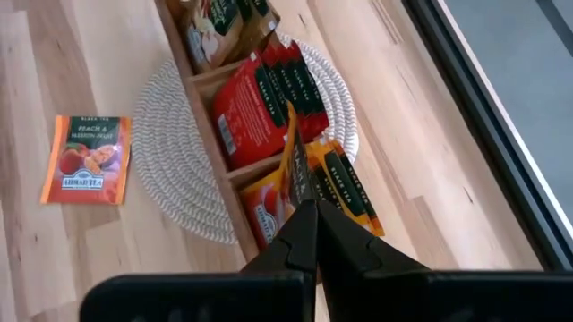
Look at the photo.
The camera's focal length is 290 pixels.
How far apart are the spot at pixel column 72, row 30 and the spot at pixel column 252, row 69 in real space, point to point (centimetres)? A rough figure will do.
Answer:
21 centimetres.
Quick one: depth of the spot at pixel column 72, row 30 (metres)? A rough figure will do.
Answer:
0.28 metres.
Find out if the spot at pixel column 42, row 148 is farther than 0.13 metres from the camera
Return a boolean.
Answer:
True
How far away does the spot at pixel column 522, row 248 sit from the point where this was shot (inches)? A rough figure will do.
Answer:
10 inches.
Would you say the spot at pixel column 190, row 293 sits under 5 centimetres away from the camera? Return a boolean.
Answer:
True
